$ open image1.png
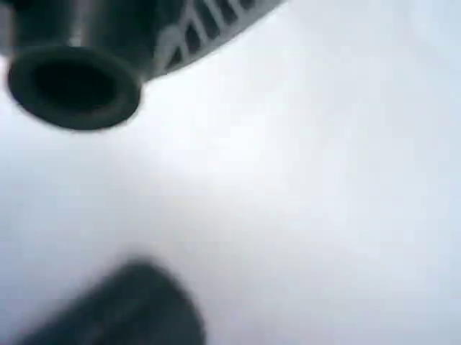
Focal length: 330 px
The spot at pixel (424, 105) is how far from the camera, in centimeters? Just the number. 13.7
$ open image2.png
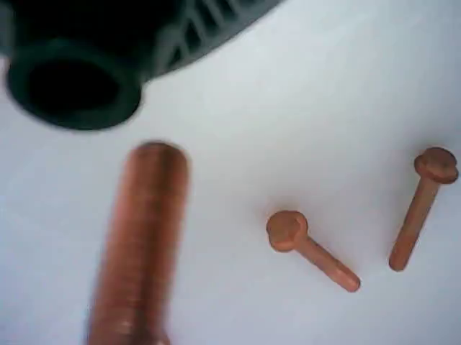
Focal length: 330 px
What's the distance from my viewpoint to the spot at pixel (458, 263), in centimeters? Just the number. 22.5
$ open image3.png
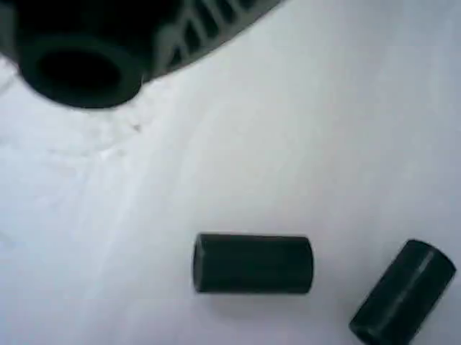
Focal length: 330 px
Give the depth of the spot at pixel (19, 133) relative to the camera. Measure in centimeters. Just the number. 23.6
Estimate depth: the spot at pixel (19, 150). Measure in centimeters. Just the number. 23.7
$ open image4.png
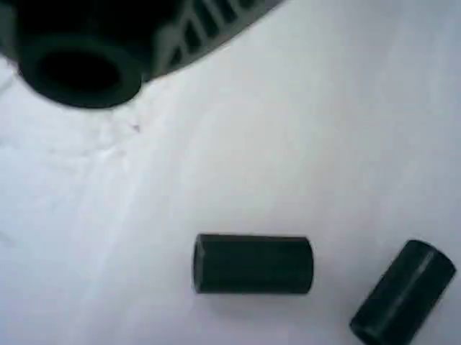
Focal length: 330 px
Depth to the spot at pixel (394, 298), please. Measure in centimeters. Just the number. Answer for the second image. 22.1
